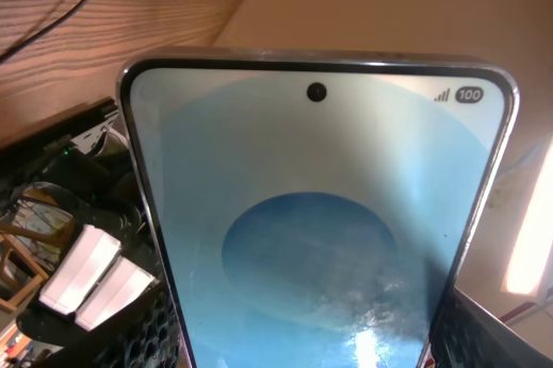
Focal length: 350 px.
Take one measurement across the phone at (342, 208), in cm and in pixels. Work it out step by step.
Actual span ≈ 7.1 cm
Opposite edges: (147, 208), (481, 208)
Span in the image = 481 − 147 = 334 px
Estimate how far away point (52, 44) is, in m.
0.314
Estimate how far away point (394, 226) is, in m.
0.074
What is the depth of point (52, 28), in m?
0.299
